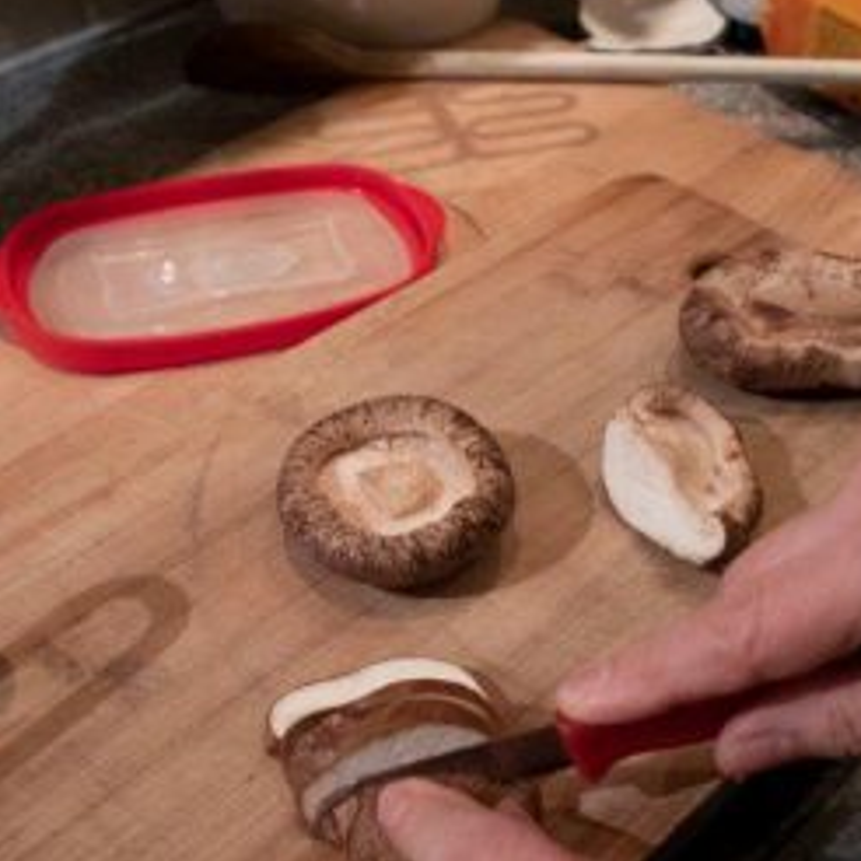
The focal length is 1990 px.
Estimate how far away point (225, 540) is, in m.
0.536
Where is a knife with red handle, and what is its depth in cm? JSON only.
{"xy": [617, 740], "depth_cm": 46.5}
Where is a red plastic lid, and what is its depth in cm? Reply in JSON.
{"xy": [208, 264], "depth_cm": 61.8}
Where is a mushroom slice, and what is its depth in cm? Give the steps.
Position in the image: (379, 743)
Edges: (288, 778), (495, 698)
Size in the image = √((495 − 288)² + (778 − 698)²) = 222 px
True size ≈ 5.4 cm
Distance = focal length × true size ÷ size in the image = 1990 × 5.4 ÷ 222 = 48.4 cm
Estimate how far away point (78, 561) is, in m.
0.526
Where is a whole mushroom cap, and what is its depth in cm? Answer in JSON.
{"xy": [803, 323], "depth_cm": 59.1}
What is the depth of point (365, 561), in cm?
51.4
